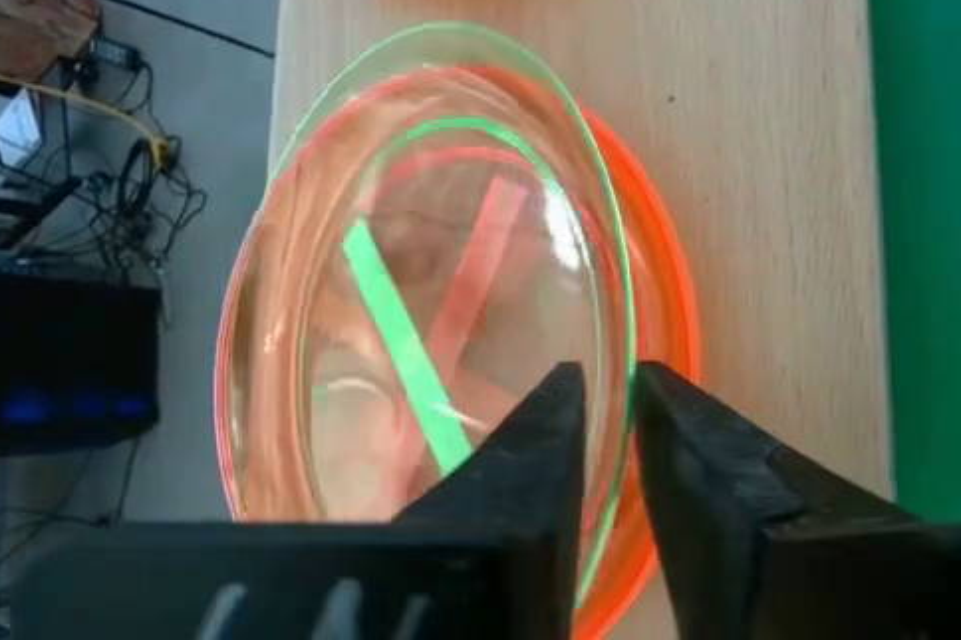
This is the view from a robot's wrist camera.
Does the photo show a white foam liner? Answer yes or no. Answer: no
